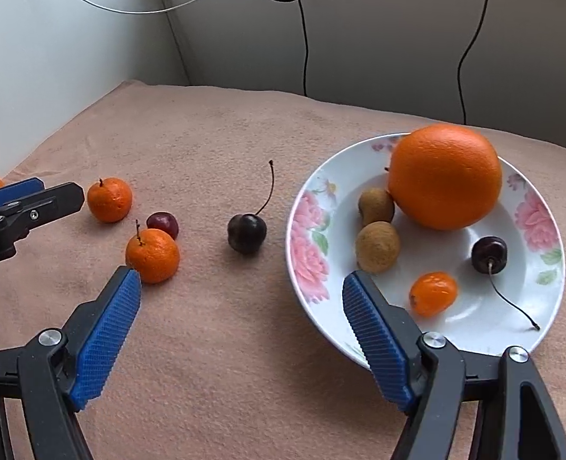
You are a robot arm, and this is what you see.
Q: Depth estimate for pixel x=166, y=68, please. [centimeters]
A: 51.9 cm
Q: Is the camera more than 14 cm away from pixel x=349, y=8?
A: yes
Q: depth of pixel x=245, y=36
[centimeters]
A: 44.2 cm
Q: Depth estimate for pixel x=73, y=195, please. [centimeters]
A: 16.4 cm
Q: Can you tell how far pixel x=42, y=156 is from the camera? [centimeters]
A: 34.0 cm
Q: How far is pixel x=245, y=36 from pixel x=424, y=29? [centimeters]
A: 27.6 cm
